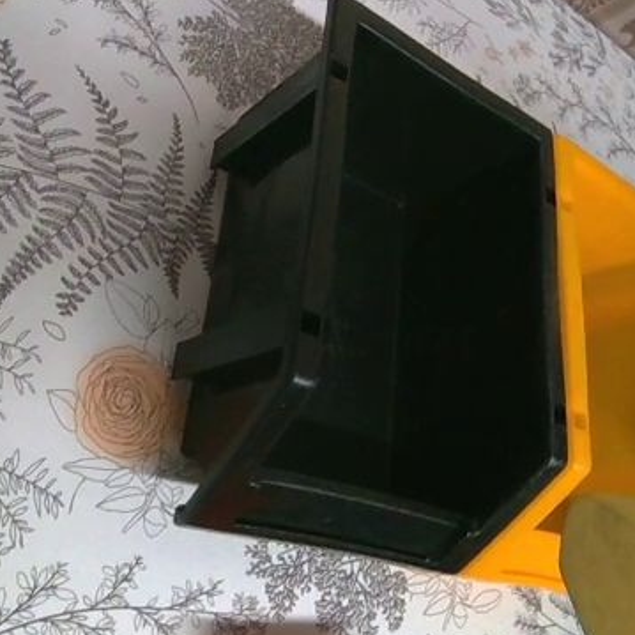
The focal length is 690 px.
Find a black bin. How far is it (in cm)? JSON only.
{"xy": [374, 363], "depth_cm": 29.5}
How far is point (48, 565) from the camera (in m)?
0.21
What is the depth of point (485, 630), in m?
0.30
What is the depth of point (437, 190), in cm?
31.3
